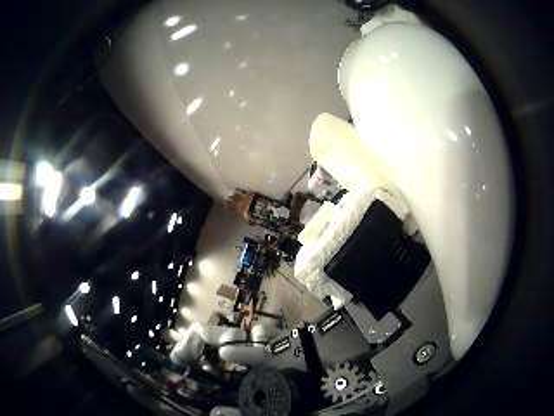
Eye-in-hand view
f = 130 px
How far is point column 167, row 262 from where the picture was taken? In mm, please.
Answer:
About 3699 mm
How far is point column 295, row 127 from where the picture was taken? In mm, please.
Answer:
About 836 mm
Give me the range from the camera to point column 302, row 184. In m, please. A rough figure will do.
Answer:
About 1.59 m
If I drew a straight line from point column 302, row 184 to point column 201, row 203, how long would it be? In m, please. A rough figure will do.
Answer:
About 5.36 m
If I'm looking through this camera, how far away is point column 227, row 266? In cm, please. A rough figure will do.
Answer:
About 538 cm
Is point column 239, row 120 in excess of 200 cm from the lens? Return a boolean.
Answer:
False
